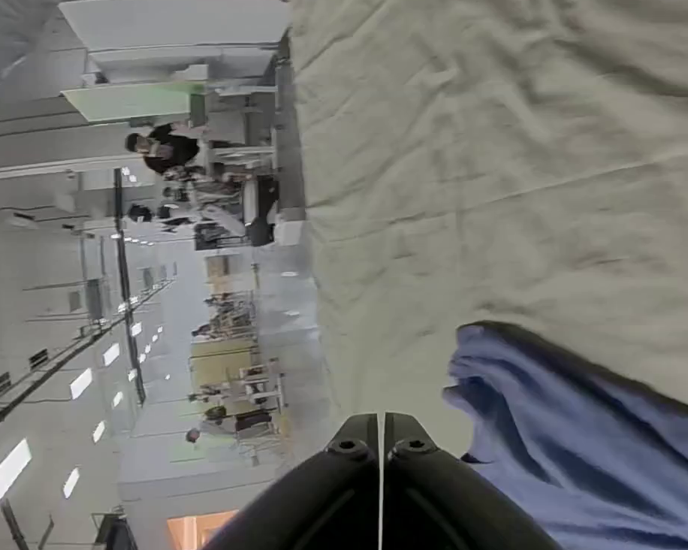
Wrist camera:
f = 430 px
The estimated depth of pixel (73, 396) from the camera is 657cm.
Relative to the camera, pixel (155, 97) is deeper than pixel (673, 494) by 367cm.
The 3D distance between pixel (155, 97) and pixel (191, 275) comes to 391cm.
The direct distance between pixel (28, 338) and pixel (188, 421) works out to 351cm.
